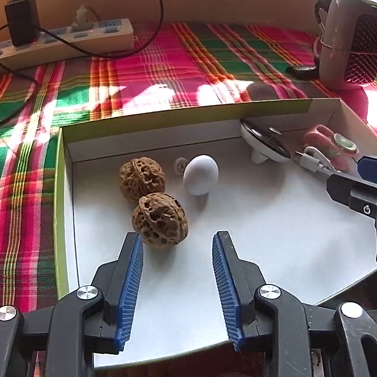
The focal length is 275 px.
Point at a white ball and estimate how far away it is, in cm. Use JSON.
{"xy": [200, 174], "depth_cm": 16.7}
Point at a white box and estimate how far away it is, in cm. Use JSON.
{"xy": [265, 223], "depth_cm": 16.9}
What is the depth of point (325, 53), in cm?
27.8
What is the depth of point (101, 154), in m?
0.196
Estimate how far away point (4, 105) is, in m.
0.252
